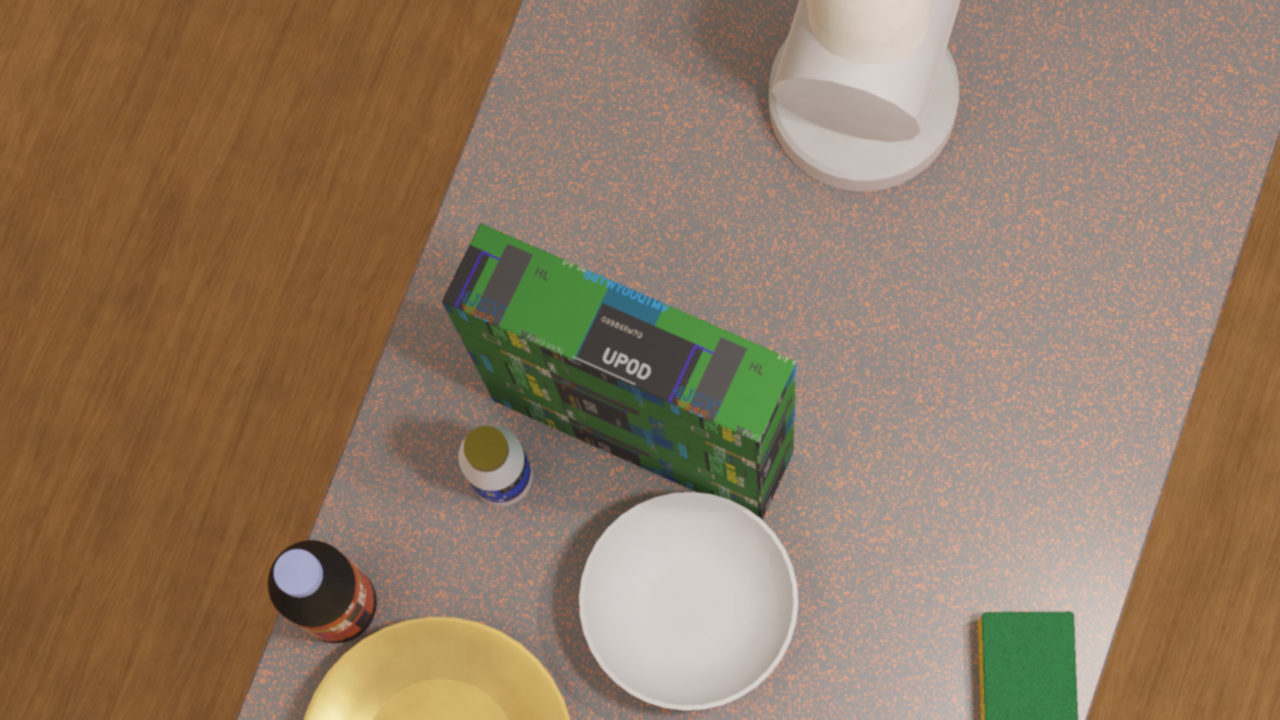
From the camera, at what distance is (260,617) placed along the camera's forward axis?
2.78 m

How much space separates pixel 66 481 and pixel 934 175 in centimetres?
129.9

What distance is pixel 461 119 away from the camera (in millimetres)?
2892

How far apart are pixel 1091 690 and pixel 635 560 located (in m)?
0.33

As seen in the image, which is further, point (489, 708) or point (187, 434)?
point (187, 434)

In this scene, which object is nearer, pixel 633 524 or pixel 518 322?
pixel 518 322

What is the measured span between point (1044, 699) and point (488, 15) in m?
1.40

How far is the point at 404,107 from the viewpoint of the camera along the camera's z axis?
9.509ft

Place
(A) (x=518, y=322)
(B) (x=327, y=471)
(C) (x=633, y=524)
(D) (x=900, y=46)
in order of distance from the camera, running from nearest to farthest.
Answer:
(A) (x=518, y=322) < (D) (x=900, y=46) < (C) (x=633, y=524) < (B) (x=327, y=471)

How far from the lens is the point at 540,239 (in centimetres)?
188.2

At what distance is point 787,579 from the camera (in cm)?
177.5

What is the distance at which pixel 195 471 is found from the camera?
2816 mm

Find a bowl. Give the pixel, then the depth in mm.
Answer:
[688, 601], 1812 mm

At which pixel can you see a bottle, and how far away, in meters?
(322,591), 1.696 meters

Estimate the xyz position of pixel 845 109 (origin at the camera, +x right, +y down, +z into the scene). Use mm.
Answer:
(140, -170, 1736)

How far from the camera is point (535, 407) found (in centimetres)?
179.6

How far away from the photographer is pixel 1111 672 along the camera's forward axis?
2.71m

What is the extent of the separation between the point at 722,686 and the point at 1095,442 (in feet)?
1.05

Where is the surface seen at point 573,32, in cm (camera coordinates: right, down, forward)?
(-5.0, -24.6, 191.7)
